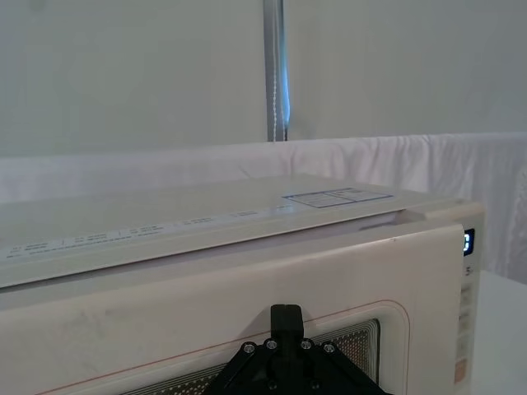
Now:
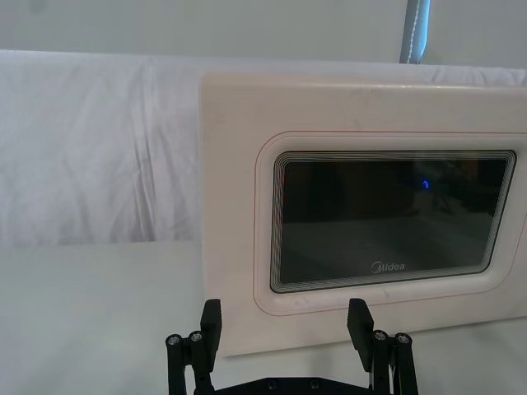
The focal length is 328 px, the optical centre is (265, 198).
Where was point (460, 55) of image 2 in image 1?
[324, 118]
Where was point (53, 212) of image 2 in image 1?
out of view
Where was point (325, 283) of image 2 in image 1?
out of view
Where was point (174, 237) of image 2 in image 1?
out of view
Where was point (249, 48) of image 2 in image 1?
[94, 129]
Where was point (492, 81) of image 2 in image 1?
[349, 152]
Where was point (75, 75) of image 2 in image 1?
out of view
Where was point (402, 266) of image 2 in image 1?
out of view
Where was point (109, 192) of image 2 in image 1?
out of view
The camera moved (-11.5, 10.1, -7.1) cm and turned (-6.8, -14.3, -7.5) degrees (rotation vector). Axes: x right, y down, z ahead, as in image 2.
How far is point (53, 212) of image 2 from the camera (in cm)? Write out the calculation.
Same point in image 1: out of view, so can't triangulate
Estimated depth ≈ 58.8 cm
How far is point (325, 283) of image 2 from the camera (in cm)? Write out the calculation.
Same point in image 1: out of view, so can't triangulate
Estimated depth ≈ 29.6 cm
